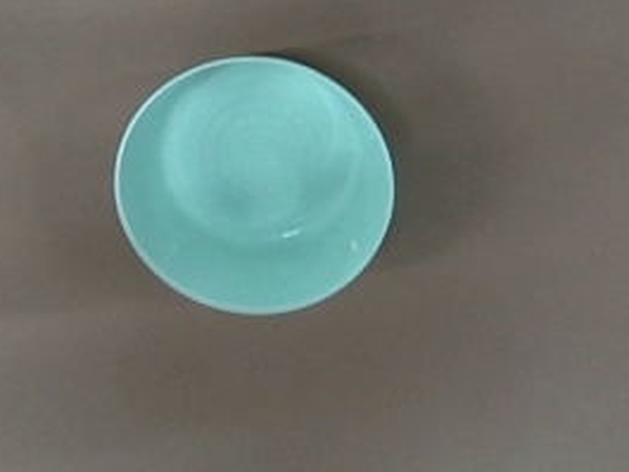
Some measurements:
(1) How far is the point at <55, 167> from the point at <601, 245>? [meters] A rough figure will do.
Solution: Straight line: 0.27 m.
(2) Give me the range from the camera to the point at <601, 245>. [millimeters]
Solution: I'd say 457 mm.
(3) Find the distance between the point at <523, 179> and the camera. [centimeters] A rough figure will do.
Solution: 44 cm or so.
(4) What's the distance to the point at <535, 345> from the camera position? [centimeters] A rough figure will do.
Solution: Approximately 48 cm.
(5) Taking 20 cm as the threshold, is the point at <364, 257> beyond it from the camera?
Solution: Yes.
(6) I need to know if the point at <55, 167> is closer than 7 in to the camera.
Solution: No.
